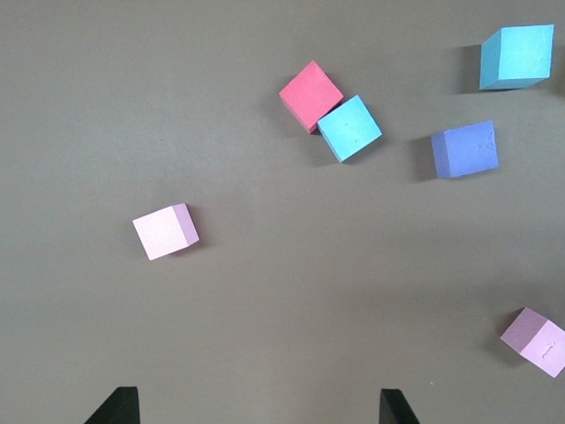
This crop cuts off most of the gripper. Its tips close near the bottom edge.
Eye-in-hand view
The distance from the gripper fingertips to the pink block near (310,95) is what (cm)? Approx. 44.4 centimetres.
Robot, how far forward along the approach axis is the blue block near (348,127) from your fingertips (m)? Approx. 0.374 metres.
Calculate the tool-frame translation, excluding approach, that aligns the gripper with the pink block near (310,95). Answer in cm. 4.2 centimetres right and 23.6 centimetres up.
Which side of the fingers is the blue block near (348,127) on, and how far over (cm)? 9.1 centimetres right.
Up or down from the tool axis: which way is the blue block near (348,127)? Up.
